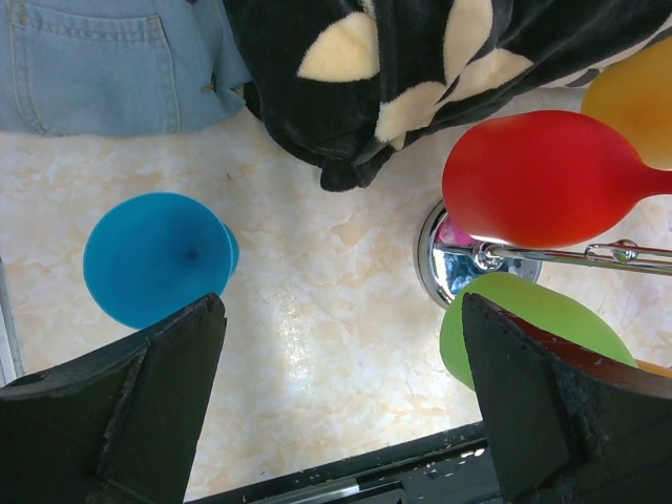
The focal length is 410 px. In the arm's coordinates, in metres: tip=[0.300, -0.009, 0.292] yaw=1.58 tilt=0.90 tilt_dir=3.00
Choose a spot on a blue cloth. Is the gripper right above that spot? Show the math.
Blue cloth: at (97, 67)
Going straight down, the gripper lands at: (298, 276)
Gap right in the picture ≈ -0.175 m
Gap up in the picture ≈ 0.181 m
Picture right, in the arm's axes = (cos(yaw), sin(yaw)) = (cos(1.58), sin(1.58)) = (-0.009, 1.000)
Picture up, in the arm's axes = (-sin(yaw), cos(yaw)) = (-1.000, -0.009)
Move = gap right × picture right + gap up × picture up = -0.175 × (-0.009, 1.000) + 0.181 × (-1.000, -0.009) = (-0.179, -0.177) m
Target = tip + move = (0.300, -0.009) + (-0.179, -0.177) = (0.121, -0.186) m
Length of the move = √((-0.179)² + (-0.177)²) = 0.252 m
Lined up (within 0.02 m)? 0.252 ≥ 0.02, so no
